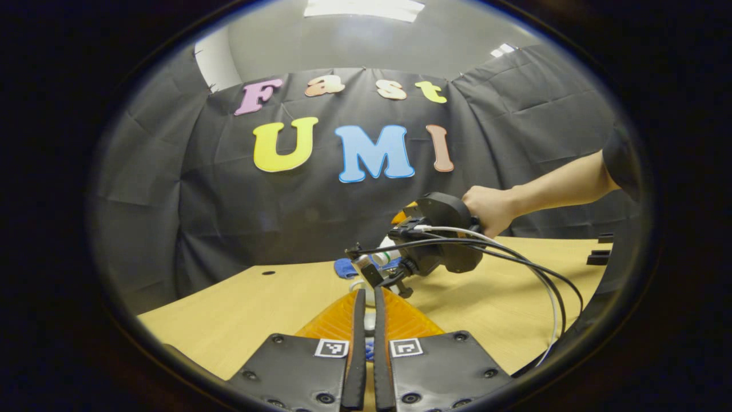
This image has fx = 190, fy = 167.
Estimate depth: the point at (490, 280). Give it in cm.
~32.9 cm.
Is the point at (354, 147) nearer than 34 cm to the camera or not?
No.
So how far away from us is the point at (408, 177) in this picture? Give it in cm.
~86.2 cm.
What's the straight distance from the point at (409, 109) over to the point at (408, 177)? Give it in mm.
~502 mm.
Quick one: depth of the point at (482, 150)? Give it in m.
~0.909 m.
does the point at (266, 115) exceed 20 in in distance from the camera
Yes.
